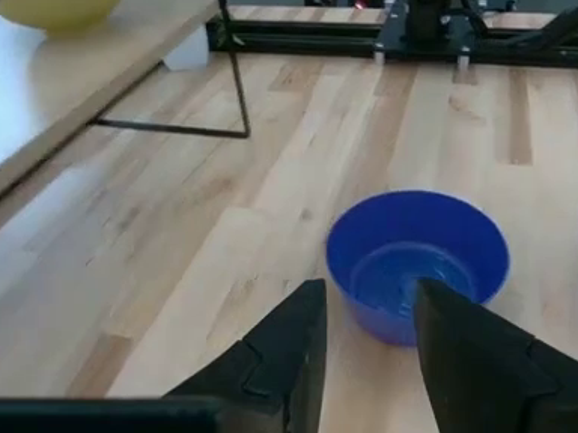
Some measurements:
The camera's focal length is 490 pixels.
<question>Estimate how far from the lens point (38, 278) is.</question>
<answer>42 cm</answer>
<question>Estimate how far from the lens point (91, 26) is.</question>
<answer>41 cm</answer>
<question>Estimate how far from the lens point (62, 95) is.</question>
<answer>33 cm</answer>
<question>Estimate how far from the lens point (220, 293) is.</question>
<answer>38 cm</answer>
<question>Estimate how far from the lens point (437, 81) is.</question>
<answer>61 cm</answer>
<question>Estimate how far from the lens point (161, 11) is.</question>
<answer>43 cm</answer>
<question>How far into the scene is point (238, 314), counting from the camera?</question>
<answer>36 cm</answer>
<question>What is the direct line distance between point (238, 314) and point (38, 278)?</question>
<answer>18 cm</answer>
